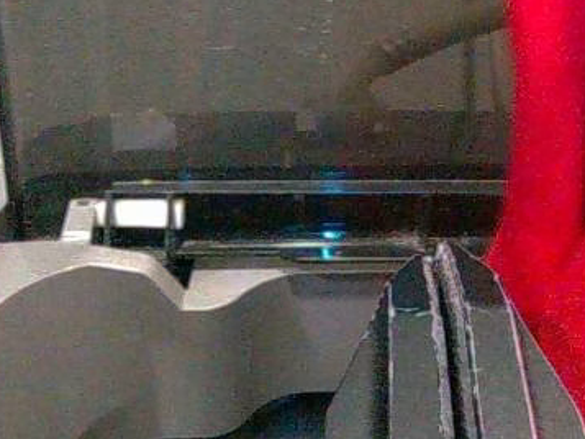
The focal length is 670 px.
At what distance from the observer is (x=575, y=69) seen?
0.095 m

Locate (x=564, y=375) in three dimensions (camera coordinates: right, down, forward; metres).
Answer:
(0.039, 0.022, 0.093)

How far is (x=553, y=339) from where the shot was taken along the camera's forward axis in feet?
0.324

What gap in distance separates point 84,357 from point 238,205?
0.078 m

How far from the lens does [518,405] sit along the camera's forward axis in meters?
0.072

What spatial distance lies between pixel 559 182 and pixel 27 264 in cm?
18.9

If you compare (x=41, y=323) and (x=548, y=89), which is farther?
(x=41, y=323)

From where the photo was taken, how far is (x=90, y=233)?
25.3cm

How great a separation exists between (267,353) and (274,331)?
1.1 cm

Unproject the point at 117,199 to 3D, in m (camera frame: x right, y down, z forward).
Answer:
(-0.066, -0.008, 0.261)

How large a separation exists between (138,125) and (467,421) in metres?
0.215

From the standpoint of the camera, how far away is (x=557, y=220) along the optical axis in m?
0.102

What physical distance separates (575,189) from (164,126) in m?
0.192

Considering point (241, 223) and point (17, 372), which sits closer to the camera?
point (17, 372)

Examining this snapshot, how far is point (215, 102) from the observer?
10.38 inches

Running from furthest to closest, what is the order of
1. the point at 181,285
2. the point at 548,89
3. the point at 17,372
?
the point at 181,285
the point at 17,372
the point at 548,89

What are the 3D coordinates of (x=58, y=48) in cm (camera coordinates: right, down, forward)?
(-8.5, -6.2, 24.7)

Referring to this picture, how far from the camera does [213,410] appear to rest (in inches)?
10.86

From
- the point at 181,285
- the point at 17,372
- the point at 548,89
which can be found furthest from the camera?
the point at 181,285

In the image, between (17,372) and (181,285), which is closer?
(17,372)

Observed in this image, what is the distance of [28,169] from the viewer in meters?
0.265

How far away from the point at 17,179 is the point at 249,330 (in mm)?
106

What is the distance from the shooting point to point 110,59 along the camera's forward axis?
9.91 inches
